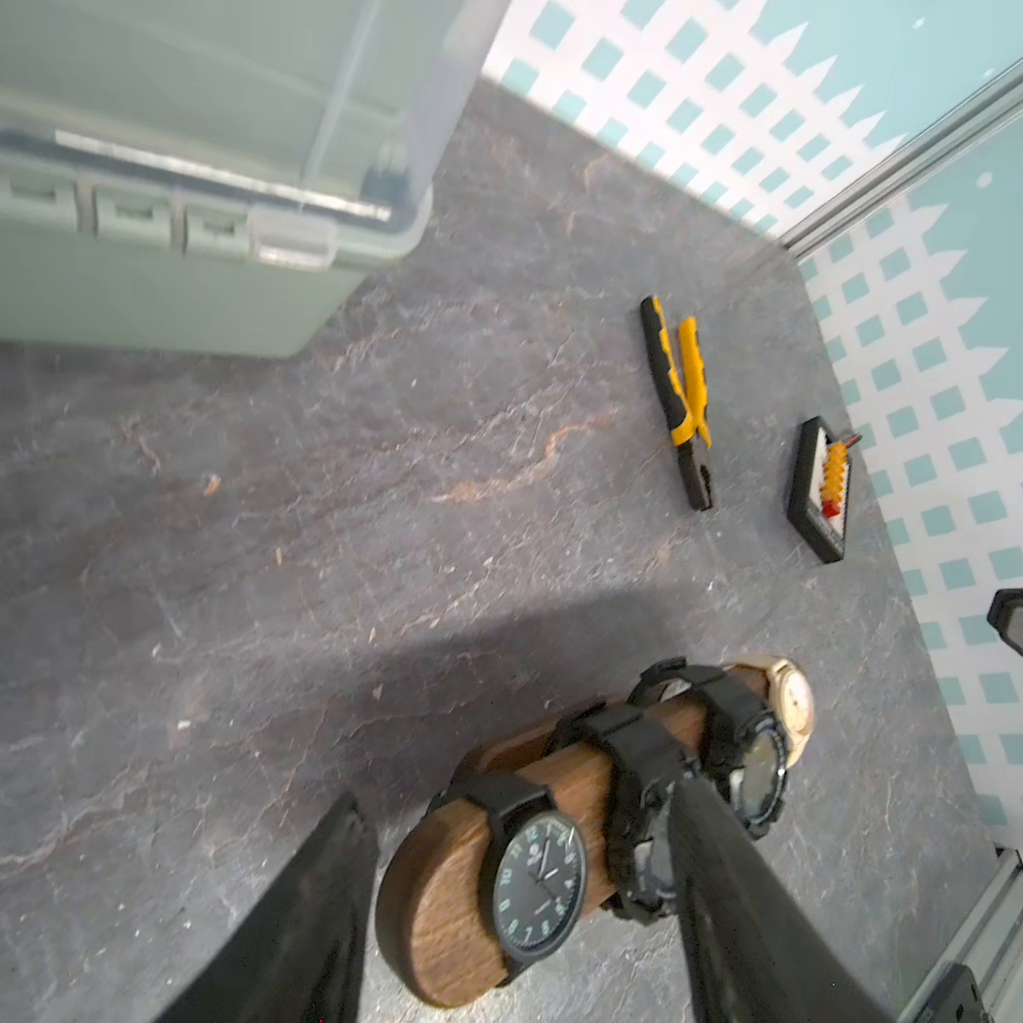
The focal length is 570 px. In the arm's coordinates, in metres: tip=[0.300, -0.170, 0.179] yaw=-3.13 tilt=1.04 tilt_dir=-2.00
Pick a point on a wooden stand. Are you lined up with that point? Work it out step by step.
Wooden stand: at (437, 943)
Where the gripper would land if lowered straight down: (262, 796)
Error right in the picture ≈ 0.034 m
Error up in the picture ≈ -0.034 m
Picture right, in the arm's axes = (cos(yaw), sin(yaw)) = (cos(-3.13), sin(-3.13)) = (-1.000, -0.012)
Picture up, in the arm's axes = (-sin(yaw), cos(yaw)) = (0.012, -1.000)
Move = error right * picture right + error up * picture up = 0.034 * (-1.000, -0.012) + (-0.034) * (0.012, -1.000) = (-0.034, 0.034) m
New position = tip + move = (0.300, -0.170) + (-0.034, 0.034) = (0.266, -0.136) m
Distance to move = sqrt((-0.034)^2 + 0.034^2) = 0.048 m
Lined up (within 0.02 m)? 0.048 >= 0.02, so no
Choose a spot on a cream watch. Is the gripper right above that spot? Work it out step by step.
Cream watch: at (789, 694)
Where the gripper would land if lowered straight down: (262, 796)
Error right in the picture ≈ 0.227 m
Error up in the picture ≈ 0.042 m
Picture right, in the arm's axes = (cos(yaw), sin(yaw)) = (cos(-3.13), sin(-3.13)) = (-1.000, -0.012)
Picture up, in the arm's axes = (-sin(yaw), cos(yaw)) = (0.012, -1.000)
Move = error right * picture right + error up * picture up = 0.227 * (-1.000, -0.012) + 0.042 * (0.012, -1.000) = (-0.226, -0.045) m
New position = tip + move = (0.300, -0.170) + (-0.226, -0.045) = (0.074, -0.215) m
Distance to move = sqrt((-0.226)^2 + (-0.045)^2) = 0.230 m
Lined up (within 0.02 m)? 0.230 >= 0.02, so no
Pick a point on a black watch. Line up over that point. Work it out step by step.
Black watch: at (744, 748)
Where the gripper would land if lowered straight down: (262, 796)
Error right in the picture ≈ 0.168 m
Error up in the picture ≈ 0.017 m
Picture right, in the arm's axes = (cos(yaw), sin(yaw)) = (cos(-3.13), sin(-3.13)) = (-1.000, -0.012)
Picture up, in the arm's axes = (-sin(yaw), cos(yaw)) = (0.012, -1.000)
Move = error right * picture right + error up * picture up = 0.168 * (-1.000, -0.012) + 0.017 * (0.012, -1.000) = (-0.168, -0.019) m
New position = tip + move = (0.300, -0.170) + (-0.168, -0.019) = (0.132, -0.189) m
Distance to move = sqrt((-0.168)^2 + (-0.019)^2) = 0.169 m
Already lined up (within 0.02 m)? 0.169 >= 0.02, so no
